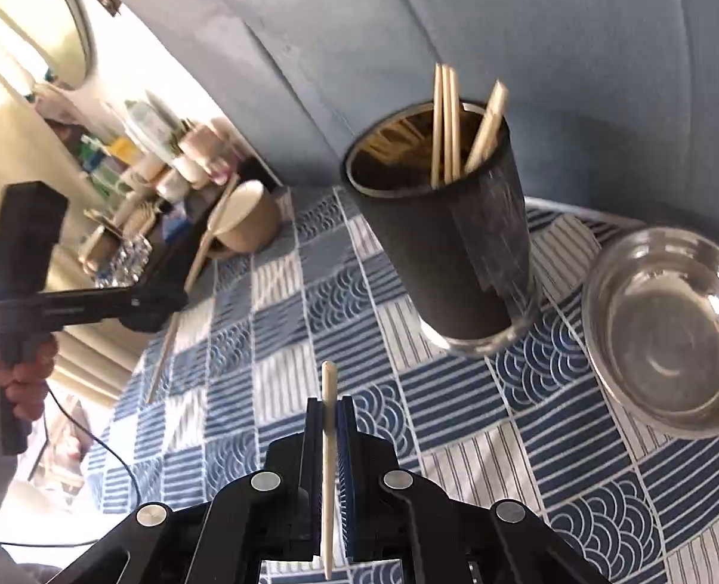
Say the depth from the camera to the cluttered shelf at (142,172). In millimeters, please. about 682 millimeters
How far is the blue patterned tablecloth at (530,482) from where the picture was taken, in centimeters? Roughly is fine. about 20 centimeters
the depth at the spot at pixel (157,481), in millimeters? about 340 millimeters
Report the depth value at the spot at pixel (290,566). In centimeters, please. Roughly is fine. about 23 centimeters
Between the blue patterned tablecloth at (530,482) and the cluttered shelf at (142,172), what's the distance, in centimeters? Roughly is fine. about 86 centimeters
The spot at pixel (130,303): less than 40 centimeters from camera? yes
